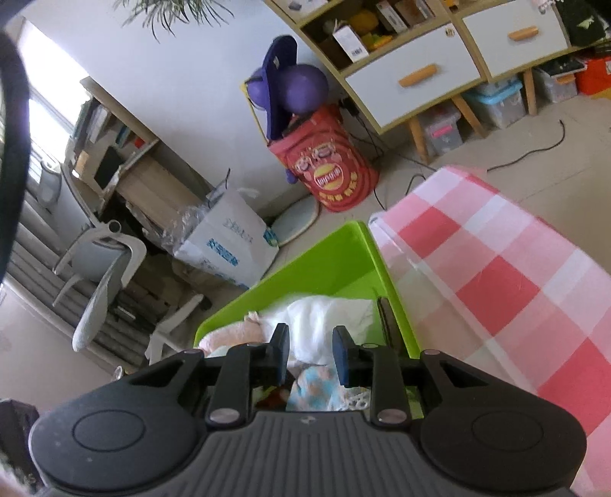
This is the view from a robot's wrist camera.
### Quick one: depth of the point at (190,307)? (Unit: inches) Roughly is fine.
49 inches

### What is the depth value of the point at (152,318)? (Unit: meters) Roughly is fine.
1.33 meters

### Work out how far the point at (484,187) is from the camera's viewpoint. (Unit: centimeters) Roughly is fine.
25 centimeters

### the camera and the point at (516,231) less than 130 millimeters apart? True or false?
false

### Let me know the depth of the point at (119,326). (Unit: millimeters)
1340 millimeters

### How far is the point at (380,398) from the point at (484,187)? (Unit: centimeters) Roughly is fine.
28 centimeters

